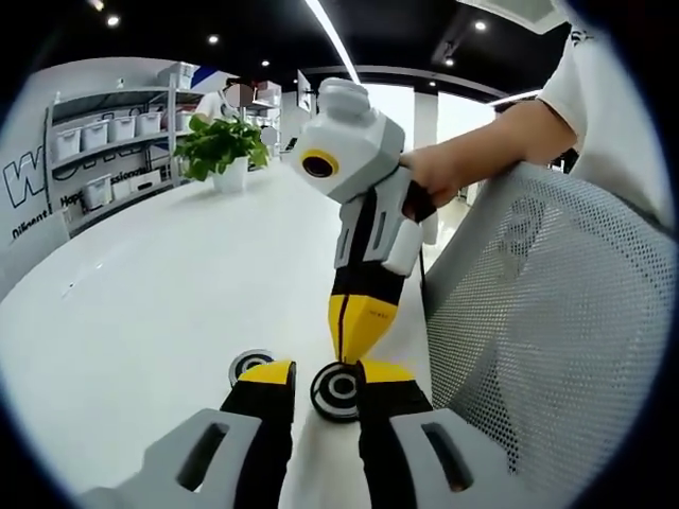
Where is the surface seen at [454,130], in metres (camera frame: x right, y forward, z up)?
(3.066, 4.502, 3.271)

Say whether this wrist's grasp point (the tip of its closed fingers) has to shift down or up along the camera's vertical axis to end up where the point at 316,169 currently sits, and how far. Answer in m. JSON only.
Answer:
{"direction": "up", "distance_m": 0.124}

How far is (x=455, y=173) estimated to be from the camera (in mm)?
180

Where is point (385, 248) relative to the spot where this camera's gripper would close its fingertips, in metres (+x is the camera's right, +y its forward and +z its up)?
(0.026, 0.016, 0.064)

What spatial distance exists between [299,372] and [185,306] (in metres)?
0.16

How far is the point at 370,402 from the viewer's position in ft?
0.23

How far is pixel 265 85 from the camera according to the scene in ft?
11.46

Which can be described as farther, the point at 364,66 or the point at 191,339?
the point at 364,66

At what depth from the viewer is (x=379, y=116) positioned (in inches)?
5.46

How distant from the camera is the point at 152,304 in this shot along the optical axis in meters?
0.21

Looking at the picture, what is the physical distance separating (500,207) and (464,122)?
6272 millimetres

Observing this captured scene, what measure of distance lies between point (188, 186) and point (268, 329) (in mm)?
1213

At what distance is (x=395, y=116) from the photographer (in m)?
4.62

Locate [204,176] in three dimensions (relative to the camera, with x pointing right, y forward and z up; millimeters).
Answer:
(-465, 665, 291)

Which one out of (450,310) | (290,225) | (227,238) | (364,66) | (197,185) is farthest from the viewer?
(364,66)

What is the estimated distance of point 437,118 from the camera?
14.609ft

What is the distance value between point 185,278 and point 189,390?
0.596ft

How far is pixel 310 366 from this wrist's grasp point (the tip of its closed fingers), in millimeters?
61

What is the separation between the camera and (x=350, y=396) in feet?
0.42

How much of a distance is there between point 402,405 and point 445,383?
0.12 metres

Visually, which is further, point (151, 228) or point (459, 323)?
point (151, 228)

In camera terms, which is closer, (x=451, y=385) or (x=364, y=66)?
(x=451, y=385)

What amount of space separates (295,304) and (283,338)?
0.158 ft

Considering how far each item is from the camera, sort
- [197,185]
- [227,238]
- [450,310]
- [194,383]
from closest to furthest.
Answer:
1. [194,383]
2. [450,310]
3. [227,238]
4. [197,185]

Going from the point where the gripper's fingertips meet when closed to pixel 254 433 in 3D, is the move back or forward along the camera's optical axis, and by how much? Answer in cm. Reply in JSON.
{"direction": "back", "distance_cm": 6.7}

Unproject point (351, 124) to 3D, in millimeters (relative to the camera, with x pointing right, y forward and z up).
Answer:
(11, 132, 90)

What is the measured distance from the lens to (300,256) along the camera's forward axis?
12.80 inches
